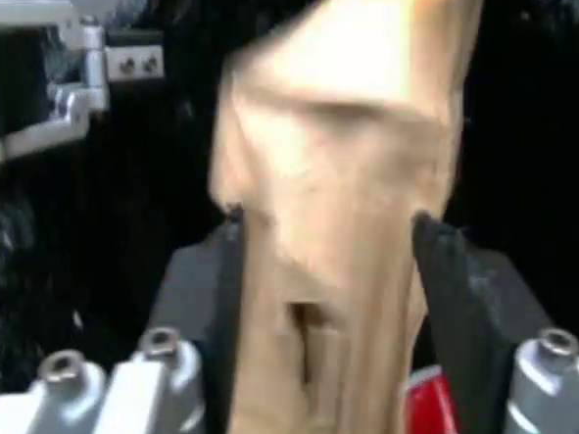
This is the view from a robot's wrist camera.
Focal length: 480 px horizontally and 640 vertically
Seen from the camera, the surface at [163, 10] lies at a depth of 0.222 m.
From the viewpoint of this photo, the surface at [1, 238] is 0.181 m away.
The camera is separated from the surface at [0, 193] by 0.186 m.
